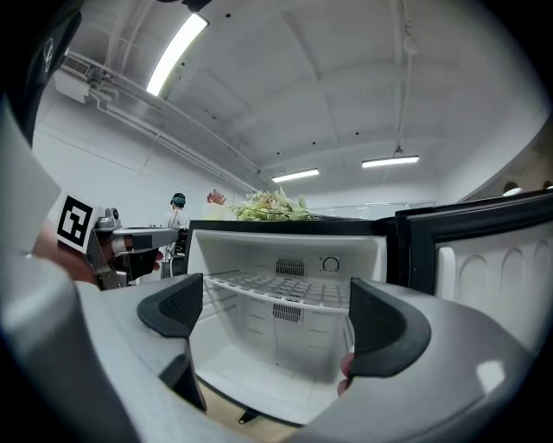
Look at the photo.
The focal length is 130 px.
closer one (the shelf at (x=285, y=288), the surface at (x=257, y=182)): the shelf at (x=285, y=288)
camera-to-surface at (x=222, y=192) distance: 369cm
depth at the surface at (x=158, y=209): 216cm
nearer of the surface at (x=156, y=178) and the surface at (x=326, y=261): the surface at (x=326, y=261)
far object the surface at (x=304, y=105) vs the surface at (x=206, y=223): the surface at (x=304, y=105)
